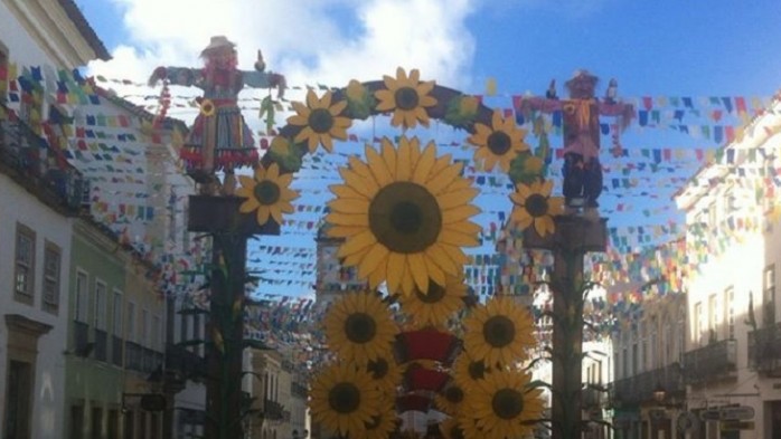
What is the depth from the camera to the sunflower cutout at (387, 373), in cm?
910.9
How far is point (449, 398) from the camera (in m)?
9.297
